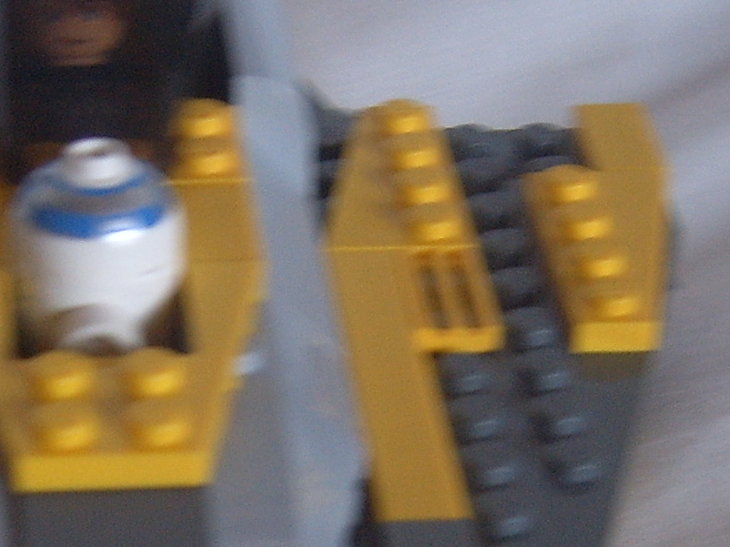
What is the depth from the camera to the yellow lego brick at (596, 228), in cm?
29.9
